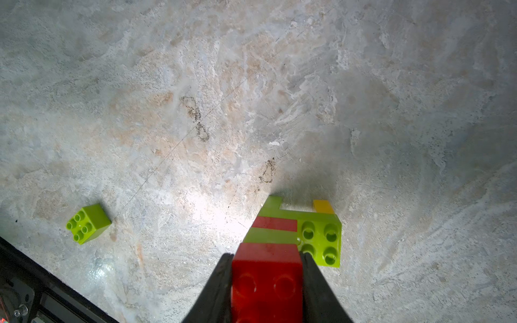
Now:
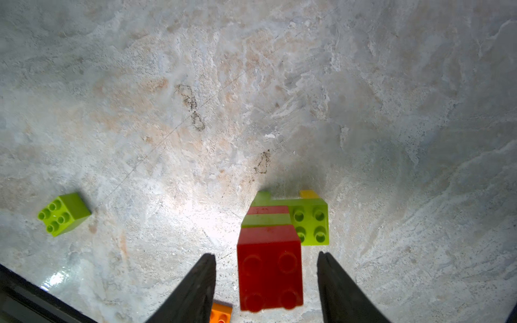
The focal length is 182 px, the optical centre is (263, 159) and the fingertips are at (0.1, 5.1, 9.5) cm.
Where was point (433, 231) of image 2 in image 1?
[467, 246]
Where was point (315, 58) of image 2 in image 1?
[320, 57]
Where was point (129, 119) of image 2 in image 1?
[140, 133]
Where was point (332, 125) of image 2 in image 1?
[341, 128]
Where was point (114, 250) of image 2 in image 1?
[132, 257]
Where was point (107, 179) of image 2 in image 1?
[123, 190]
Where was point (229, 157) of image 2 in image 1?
[233, 167]
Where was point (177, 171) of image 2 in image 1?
[184, 181]
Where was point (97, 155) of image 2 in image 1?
[114, 169]
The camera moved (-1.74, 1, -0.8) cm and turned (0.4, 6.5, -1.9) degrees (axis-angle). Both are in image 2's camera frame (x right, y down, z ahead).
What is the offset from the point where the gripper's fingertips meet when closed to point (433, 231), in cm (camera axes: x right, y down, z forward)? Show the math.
Same point in image 1: (467, 246)
Lens distortion: small
Corrected for the turn = (467, 246) rotated by (-0.4, -6.5, 1.9) degrees = (423, 244)
Shift in y = 244 − 231 = 13 px
Pixels from centre = 244 − 159 = 85 px
Depth = (focal length × move down − pixels from centre × move ahead) ÷ shift = (182 × 1 − 85 × (-0.8)) ÷ 13 = (182 − (-68)) ÷ 13 = 250 ÷ 13 = 19.2 cm
Right of the camera ≈ 18.0 cm
Down from the camera ≈ 7.1 cm
Offset = (right, down, depth) − fingertips = (18.0, 7.1, 19.2) − (0.1, 5.1, 9.5) = (17.9, 2.0, 9.7) cm
Would the fingertips close on that exact spot? no
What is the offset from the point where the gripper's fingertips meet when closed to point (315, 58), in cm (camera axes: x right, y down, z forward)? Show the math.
Same point in image 1: (320, 57)
Lens distortion: small
Corrected for the turn = (320, 57) rotated by (-0.4, -6.5, 1.9) degrees = (301, 63)
Shift in x = 301 − 315 = -14 px
Pixels from centre = 301 − 263 = 38 px
Depth = (focal length × move right − pixels from centre × move ahead) ÷ shift = (182 × (-1.74) − 38 × (-0.8)) ÷ (-14) = (-316.68 − (-30.4)) ÷ (-14) = -286.28 ÷ (-14) = 20.4 cm
Right of the camera ≈ 5.9 cm
Down from the camera ≈ -10.6 cm
Offset = (right, down, depth) − fingertips = (5.9, -10.6, 20.4) − (0.1, 5.1, 9.5) = (5.8, -15.7, 10.9) cm
Would the fingertips close on that exact spot? no
